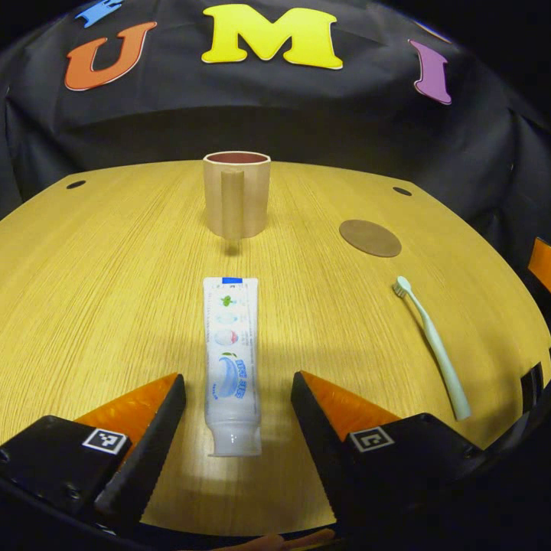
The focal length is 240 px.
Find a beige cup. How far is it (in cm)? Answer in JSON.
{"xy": [234, 209], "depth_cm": 23.0}
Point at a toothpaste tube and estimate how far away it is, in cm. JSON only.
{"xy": [228, 357], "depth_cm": 15.2}
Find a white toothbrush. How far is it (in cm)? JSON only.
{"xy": [401, 288], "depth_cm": 20.9}
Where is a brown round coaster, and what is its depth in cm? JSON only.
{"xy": [367, 236], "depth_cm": 29.3}
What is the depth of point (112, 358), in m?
0.160
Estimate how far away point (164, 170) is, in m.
0.479
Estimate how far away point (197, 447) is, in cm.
11.8
